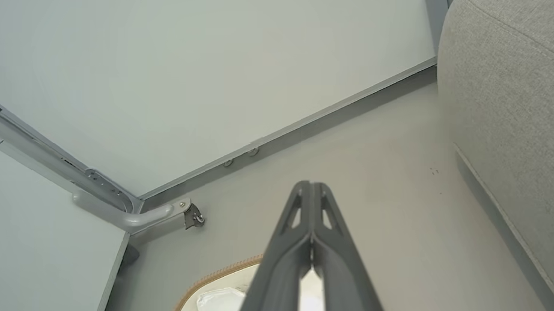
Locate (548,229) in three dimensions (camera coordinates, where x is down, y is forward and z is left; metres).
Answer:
(0.064, 0.232, -0.236)

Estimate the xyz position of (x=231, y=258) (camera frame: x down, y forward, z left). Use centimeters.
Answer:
(23.8, 68.2, 10.4)

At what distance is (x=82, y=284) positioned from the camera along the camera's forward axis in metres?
0.677

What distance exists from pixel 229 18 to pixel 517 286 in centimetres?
65.7

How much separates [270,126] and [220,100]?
139mm

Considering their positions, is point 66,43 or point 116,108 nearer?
point 66,43

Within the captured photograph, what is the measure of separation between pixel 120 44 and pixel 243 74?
0.822 ft

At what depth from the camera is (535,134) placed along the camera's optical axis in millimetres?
220

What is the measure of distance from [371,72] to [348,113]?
147 millimetres

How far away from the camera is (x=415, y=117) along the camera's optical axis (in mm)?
657

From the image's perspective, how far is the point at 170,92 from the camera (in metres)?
0.700

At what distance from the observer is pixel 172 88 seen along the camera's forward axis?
0.694 m

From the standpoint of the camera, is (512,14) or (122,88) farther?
(122,88)

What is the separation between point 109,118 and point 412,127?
0.717 meters

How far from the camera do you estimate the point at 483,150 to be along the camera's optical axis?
1.036ft

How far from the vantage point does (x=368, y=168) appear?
637mm

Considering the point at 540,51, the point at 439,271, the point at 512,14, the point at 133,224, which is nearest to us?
the point at 540,51

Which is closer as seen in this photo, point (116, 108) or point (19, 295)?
point (19, 295)

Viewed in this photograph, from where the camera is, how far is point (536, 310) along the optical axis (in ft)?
1.113

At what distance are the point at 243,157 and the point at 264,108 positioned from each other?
0.243m

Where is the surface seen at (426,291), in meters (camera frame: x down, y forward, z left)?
(0.208, 0.424, -0.227)

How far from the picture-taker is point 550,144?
20.5 centimetres

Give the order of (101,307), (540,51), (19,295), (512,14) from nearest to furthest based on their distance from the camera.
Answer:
1. (540,51)
2. (512,14)
3. (19,295)
4. (101,307)
